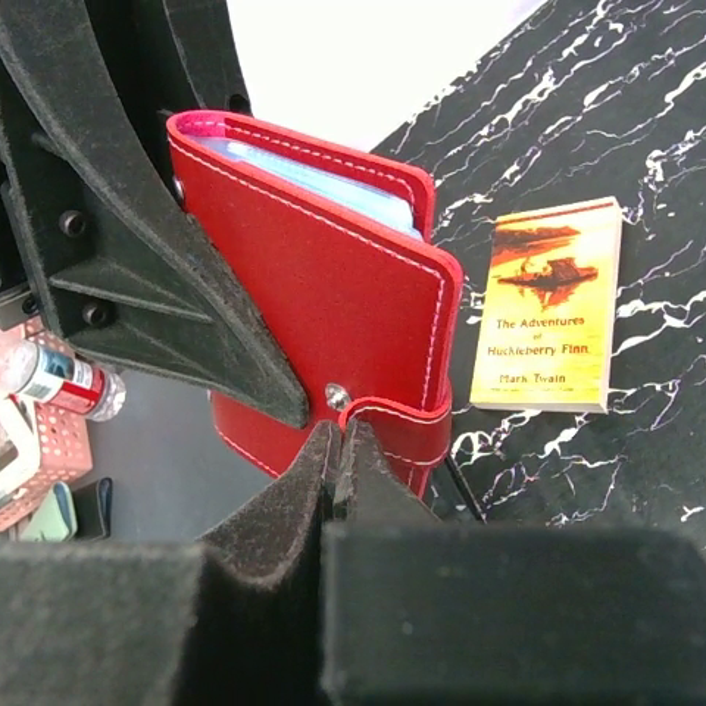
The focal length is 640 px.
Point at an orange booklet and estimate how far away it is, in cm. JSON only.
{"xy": [546, 334], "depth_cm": 50.8}
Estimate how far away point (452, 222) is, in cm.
62.8
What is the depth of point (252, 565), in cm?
4.0
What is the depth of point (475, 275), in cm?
59.0
